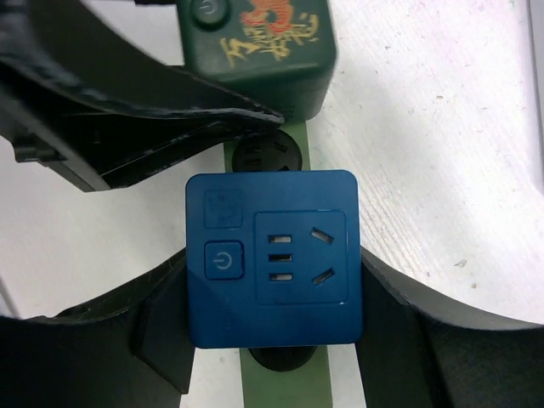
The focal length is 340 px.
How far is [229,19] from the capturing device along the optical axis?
118mm

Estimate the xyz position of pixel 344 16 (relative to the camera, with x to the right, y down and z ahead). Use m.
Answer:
(0.041, -0.120, 0.207)

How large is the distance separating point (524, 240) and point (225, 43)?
0.647 ft

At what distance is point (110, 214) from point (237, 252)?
144mm

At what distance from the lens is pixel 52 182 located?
0.221 m

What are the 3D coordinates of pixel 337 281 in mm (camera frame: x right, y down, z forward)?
(20, 24, 111)

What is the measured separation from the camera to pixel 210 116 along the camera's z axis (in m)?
0.113

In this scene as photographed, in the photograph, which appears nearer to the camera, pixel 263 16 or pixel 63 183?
pixel 263 16

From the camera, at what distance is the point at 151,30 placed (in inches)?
8.54

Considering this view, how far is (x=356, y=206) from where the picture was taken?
0.373 feet

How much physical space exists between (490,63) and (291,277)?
0.187 metres

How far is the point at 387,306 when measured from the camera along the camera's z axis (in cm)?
9.4

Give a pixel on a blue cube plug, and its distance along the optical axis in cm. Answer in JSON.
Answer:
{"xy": [274, 259], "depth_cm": 11.3}

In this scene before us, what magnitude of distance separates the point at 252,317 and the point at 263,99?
0.267 feet

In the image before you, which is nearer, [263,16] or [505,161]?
[263,16]

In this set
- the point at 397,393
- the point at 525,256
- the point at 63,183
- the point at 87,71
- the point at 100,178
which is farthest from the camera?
the point at 63,183

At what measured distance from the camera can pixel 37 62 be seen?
4.9 cm

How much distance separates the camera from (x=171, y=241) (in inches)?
8.39
